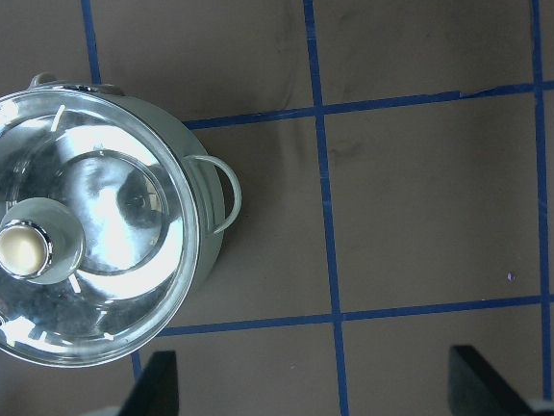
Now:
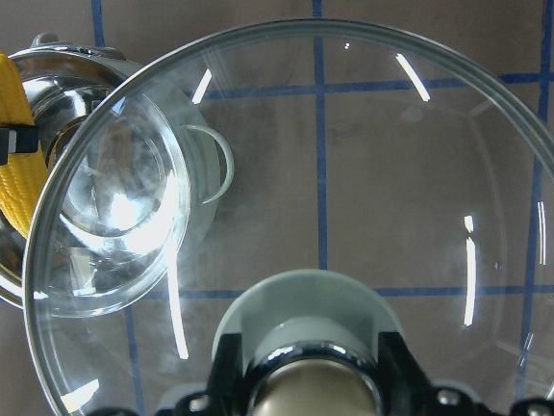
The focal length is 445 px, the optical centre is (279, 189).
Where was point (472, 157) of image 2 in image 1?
[475, 169]
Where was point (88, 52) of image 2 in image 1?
[88, 89]
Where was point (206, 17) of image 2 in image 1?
[201, 49]
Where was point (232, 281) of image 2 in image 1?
[244, 311]
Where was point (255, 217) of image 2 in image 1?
[262, 243]
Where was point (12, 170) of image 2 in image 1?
moved
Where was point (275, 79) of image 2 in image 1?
[274, 104]
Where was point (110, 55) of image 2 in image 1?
[108, 91]
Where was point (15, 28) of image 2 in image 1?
[11, 70]
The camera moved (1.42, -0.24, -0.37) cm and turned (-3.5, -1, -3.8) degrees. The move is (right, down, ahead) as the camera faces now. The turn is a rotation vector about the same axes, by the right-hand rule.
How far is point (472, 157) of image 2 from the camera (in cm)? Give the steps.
In image 1: (475, 169)
Lens distortion: small
Corrected for the turn = (475, 169) rotated by (3.5, 1, 3.8) degrees = (487, 155)
Disparity in x = 487 − 472 = 15 px
Pixels from centre = 487 − 279 = 208 px
Depth = (focal length × move right − pixels from centre × move ahead) ÷ disparity = (445 × 1.42 − 208 × (-0.37)) ÷ 15 = (631.9 − (-76.96)) ÷ 15 = 708.86 ÷ 15 = 47.3 cm
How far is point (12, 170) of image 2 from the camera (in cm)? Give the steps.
In image 1: it moved, so can't triangulate
Depth ≈ 32.2 cm
